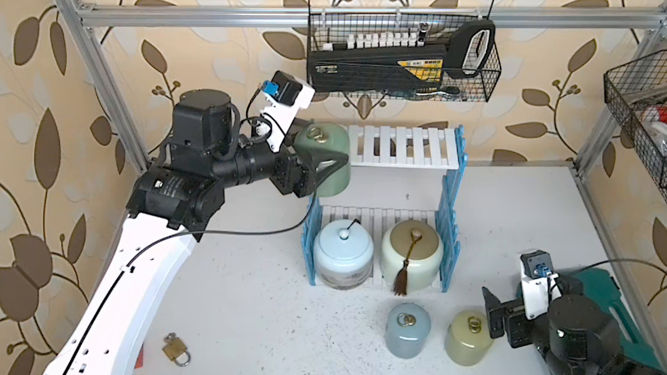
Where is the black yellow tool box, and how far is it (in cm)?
(362, 67), 84.3 cm
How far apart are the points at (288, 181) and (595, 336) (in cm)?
39.3
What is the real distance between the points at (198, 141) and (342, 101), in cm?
66.6
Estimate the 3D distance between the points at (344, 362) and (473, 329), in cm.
25.4
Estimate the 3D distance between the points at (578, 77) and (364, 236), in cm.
62.7
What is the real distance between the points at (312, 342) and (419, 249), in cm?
28.3
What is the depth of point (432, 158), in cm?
85.9
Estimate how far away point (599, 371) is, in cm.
50.8
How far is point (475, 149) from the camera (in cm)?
122.4
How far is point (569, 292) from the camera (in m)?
0.658
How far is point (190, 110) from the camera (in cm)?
48.9
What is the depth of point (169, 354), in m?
0.900
